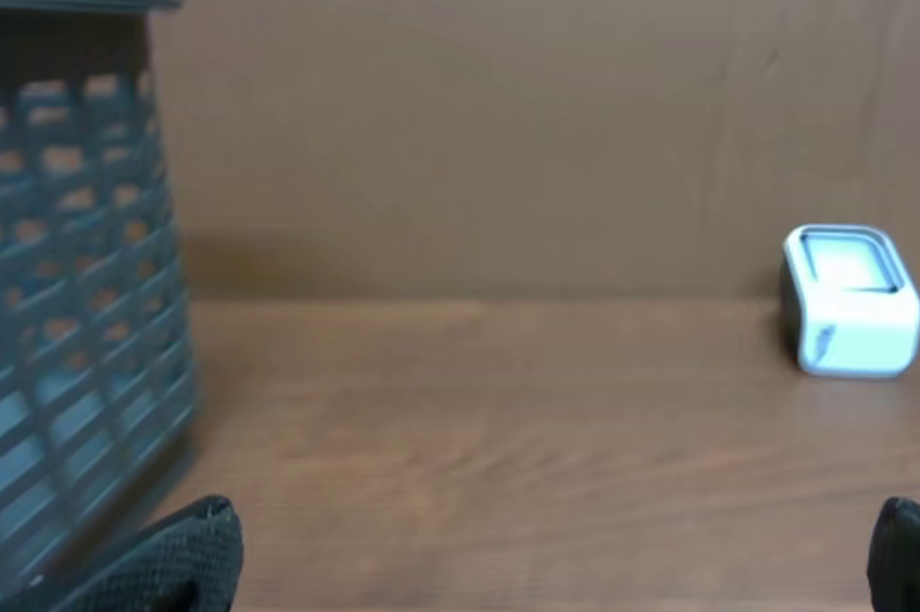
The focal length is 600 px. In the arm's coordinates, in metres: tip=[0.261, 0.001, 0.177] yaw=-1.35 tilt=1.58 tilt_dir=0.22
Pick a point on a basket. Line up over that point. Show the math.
Basket: pixel (74, 336)
Spot straight below the gripper: below the picture
Gap right in the picture ≈ -0.215 m
Gap up in the picture ≈ 0.168 m
Picture right, in the arm's axes = (cos(yaw), sin(yaw)) = (cos(-1.35), sin(-1.35)) = (0.219, -0.976)
Picture up, in the arm's axes = (-sin(yaw), cos(yaw)) = (0.976, 0.219)
Move = gap right × picture right + gap up × picture up = -0.215 × (0.219, -0.976) + 0.168 × (0.976, 0.219) = (0.117, 0.247) m
Target = tip + move = (0.261, 0.001) + (0.117, 0.247) = (0.378, 0.248) m
Distance to move = √(0.117² + 0.247²) = 0.273 m
Lined up before the move (within 0.02 m)? 0.273 ≥ 0.02, so no
